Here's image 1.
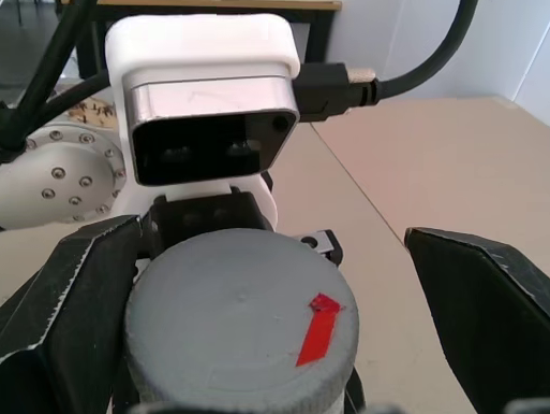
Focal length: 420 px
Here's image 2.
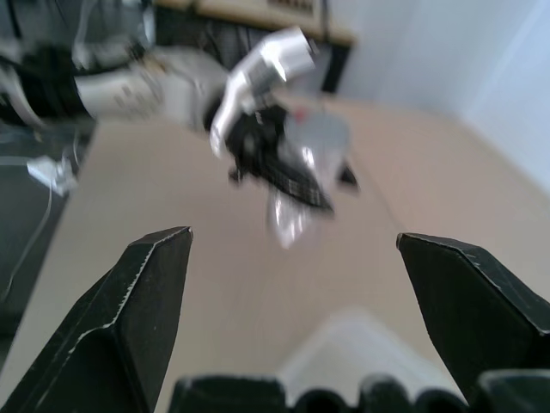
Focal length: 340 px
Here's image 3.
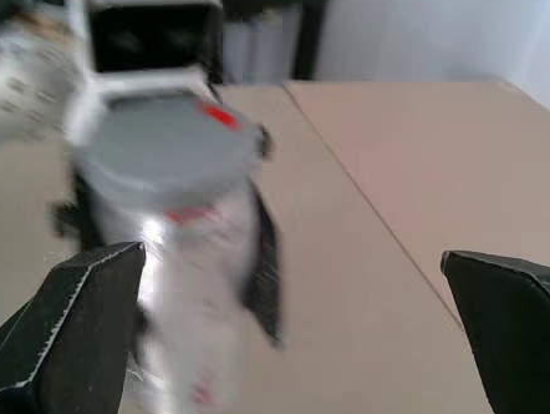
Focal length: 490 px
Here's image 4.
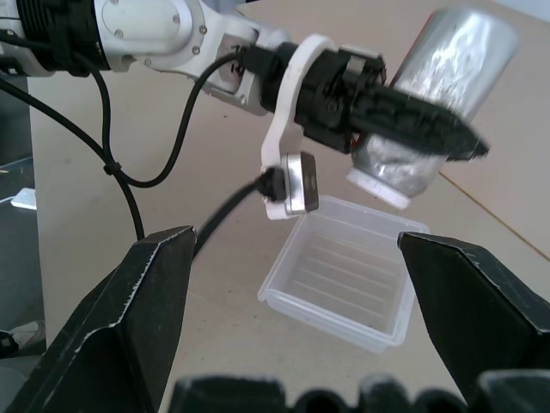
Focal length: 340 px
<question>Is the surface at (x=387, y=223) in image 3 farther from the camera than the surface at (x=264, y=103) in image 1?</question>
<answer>Yes.</answer>
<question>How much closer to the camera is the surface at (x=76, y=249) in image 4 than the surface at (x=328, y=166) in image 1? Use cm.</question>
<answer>22.1 cm.</answer>
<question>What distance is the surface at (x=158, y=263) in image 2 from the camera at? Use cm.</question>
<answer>Approx. 7.5 cm.</answer>
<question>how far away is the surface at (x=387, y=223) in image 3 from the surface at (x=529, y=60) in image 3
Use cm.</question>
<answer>Approx. 52.0 cm.</answer>
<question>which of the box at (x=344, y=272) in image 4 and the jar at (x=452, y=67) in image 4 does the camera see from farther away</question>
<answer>The box.</answer>
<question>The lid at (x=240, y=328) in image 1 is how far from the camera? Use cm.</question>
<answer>Approx. 8.4 cm.</answer>
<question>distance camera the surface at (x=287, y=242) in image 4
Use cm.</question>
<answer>Approx. 30.1 cm.</answer>
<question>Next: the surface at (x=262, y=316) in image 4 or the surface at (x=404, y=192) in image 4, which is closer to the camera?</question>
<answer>The surface at (x=404, y=192) in image 4.</answer>
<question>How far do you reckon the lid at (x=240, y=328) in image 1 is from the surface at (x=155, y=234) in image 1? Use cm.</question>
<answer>Approx. 5.9 cm.</answer>
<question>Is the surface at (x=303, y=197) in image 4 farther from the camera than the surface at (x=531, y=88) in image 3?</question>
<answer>No.</answer>
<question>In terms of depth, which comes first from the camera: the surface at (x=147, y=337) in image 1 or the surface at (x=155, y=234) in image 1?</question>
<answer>The surface at (x=147, y=337) in image 1.</answer>
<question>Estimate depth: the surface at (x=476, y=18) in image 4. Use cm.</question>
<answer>Approx. 17.2 cm.</answer>
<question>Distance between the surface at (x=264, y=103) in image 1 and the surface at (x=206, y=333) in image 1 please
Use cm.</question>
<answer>Approx. 5.3 cm.</answer>
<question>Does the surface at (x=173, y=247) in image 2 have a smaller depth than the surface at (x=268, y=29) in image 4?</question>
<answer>Yes.</answer>
